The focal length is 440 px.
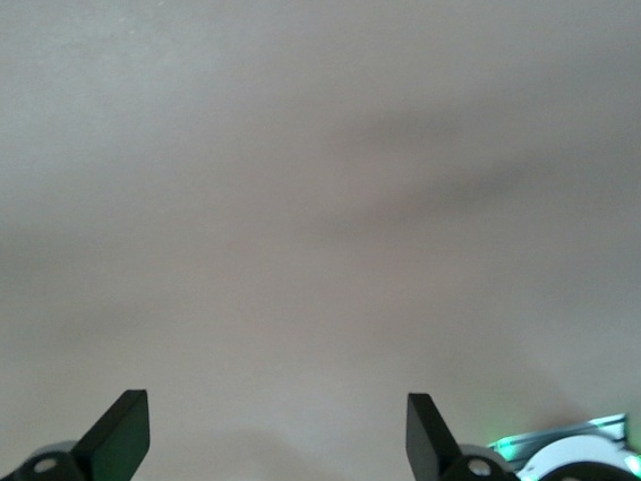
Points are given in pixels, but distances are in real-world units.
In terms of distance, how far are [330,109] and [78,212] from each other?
297mm

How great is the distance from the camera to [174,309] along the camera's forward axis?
529mm

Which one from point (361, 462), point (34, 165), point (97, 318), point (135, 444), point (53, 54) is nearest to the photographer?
point (135, 444)

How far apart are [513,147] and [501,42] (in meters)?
0.107

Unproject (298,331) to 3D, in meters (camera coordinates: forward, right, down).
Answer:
(0.547, -0.028, 0.113)

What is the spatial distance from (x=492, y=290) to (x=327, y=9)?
36.5cm

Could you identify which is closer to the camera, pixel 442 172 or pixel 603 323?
pixel 442 172

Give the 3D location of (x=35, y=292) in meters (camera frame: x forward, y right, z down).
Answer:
(0.513, -0.341, 0.062)

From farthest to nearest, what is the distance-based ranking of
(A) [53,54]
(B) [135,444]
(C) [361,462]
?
1. (C) [361,462]
2. (A) [53,54]
3. (B) [135,444]

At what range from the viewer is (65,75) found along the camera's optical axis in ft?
1.391

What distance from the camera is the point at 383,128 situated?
0.457m

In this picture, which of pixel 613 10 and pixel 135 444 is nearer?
pixel 135 444

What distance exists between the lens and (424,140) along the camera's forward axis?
46.3 cm

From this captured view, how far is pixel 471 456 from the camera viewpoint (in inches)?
4.33

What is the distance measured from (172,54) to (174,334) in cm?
32.4

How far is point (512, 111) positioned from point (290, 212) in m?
0.255

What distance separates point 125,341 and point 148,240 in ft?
0.477

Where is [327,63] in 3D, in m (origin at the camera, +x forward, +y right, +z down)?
(0.431, 0.007, -0.174)

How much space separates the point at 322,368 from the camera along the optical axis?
1.871 ft

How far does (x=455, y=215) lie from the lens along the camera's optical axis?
1.629 ft

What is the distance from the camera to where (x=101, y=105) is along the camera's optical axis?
0.436m

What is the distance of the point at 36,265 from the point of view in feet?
1.637

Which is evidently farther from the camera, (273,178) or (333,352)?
(333,352)
